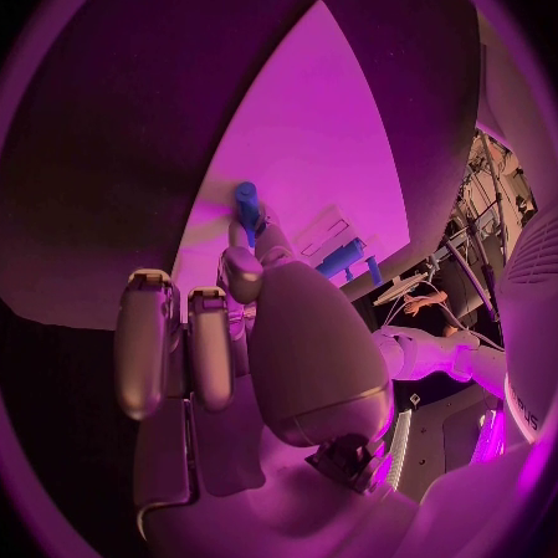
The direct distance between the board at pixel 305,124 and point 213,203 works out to 7 cm.
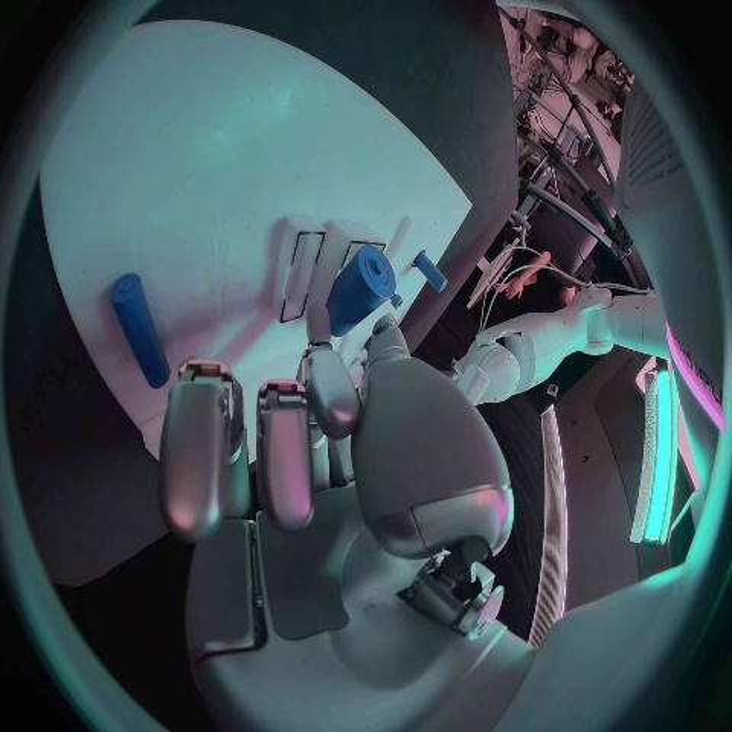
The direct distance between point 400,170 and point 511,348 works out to 31 cm.
